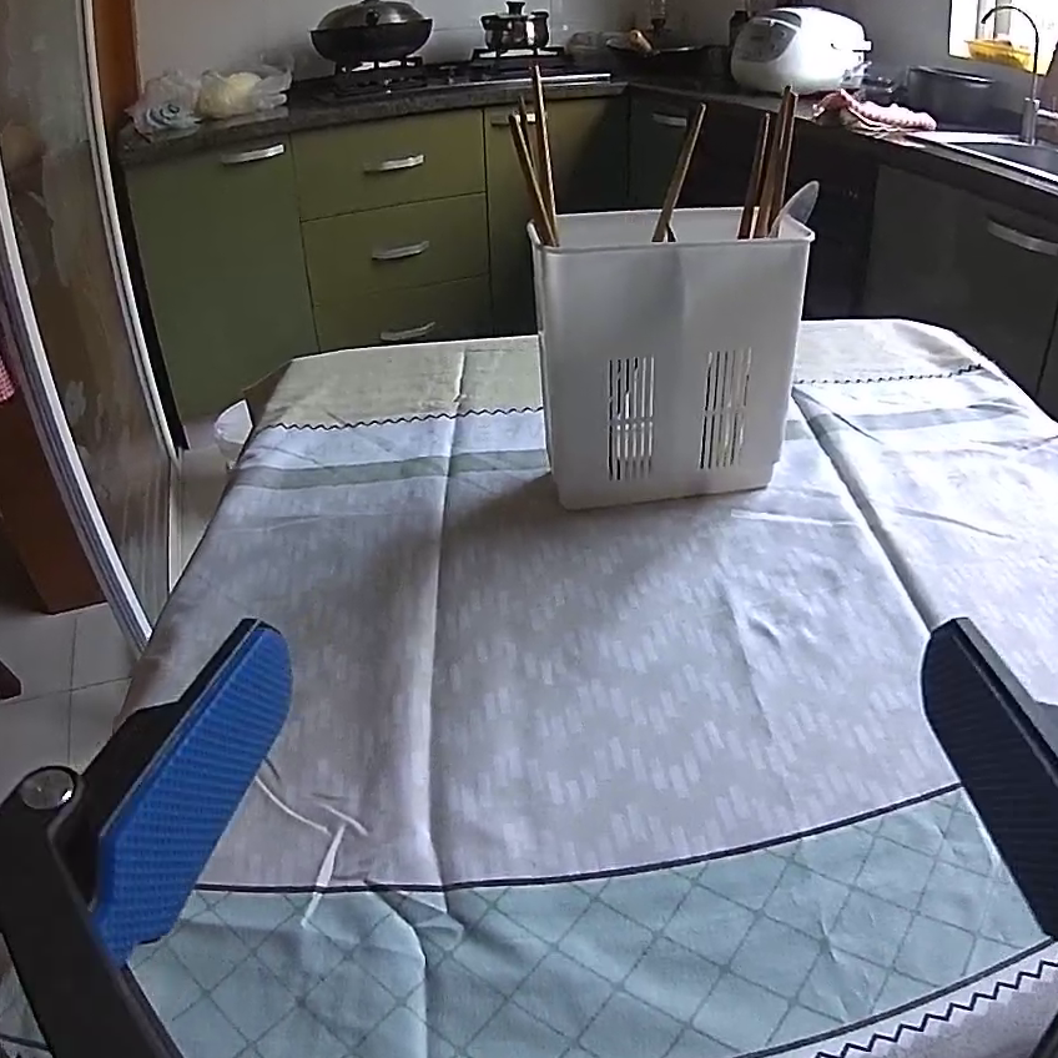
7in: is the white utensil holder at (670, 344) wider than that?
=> No.
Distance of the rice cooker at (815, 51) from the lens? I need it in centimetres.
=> Estimated at 155.3cm.
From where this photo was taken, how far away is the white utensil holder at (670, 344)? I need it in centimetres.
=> Roughly 39.5cm from the viewpoint.
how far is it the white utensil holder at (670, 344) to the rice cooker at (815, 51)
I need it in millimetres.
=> Approximately 1468mm.
